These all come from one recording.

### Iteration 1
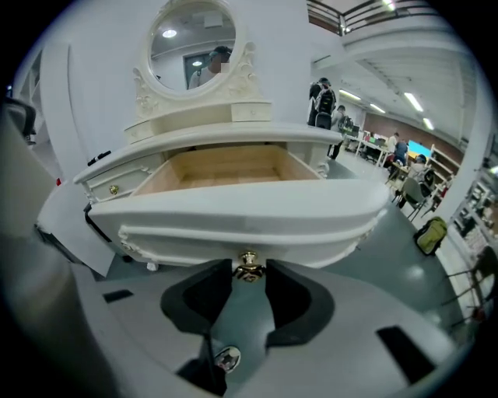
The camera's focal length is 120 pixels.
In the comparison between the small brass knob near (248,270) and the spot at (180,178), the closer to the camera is the small brass knob near (248,270).
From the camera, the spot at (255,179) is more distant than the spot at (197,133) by 109 mm.

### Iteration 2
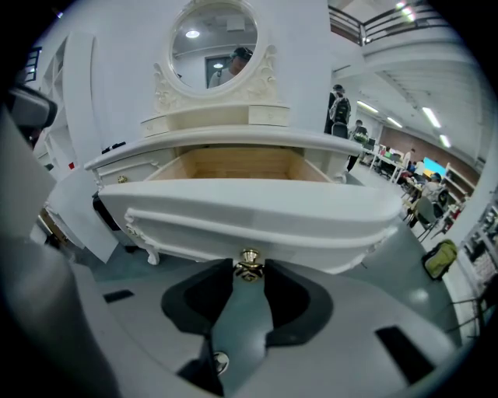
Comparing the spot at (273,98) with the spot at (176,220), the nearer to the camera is the spot at (176,220).
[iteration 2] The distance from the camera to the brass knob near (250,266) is 96 mm.
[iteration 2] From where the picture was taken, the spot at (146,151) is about 235 mm away.
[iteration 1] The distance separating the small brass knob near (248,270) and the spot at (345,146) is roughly 5874 mm.
